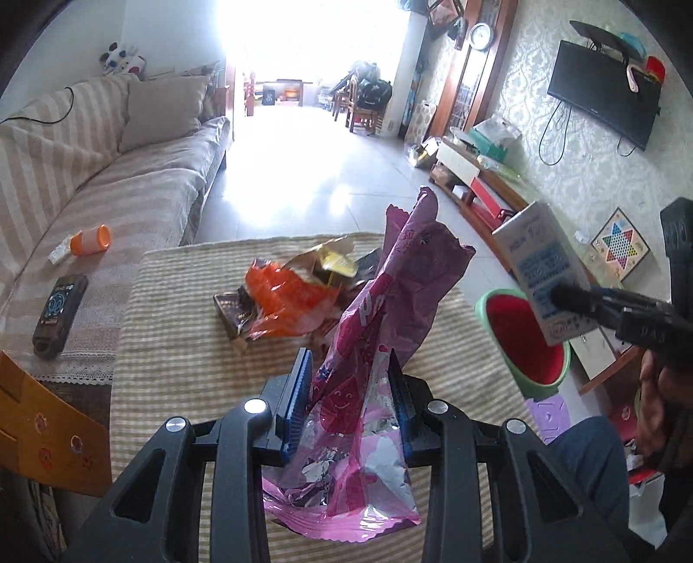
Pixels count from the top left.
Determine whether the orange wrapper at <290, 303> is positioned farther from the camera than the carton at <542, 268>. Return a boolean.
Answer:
true
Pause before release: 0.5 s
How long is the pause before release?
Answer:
The pause before release is 0.5 s.
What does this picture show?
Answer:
It shows a living room seen from a gripper that is holding a pink wrapper over a cloth-covered table.
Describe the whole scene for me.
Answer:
A gripper holds a crumpled pink wrapper above a table with a checked cloth, where more crumpled wrappers lie in a pile. A striped sofa is on the left, and a bin with a red inside stands on the right below a wall-mounted TV. At the right edge, another gripper holds a white box, and bright light comes in from the far end of the room.
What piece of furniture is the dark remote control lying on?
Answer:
The striped sofa
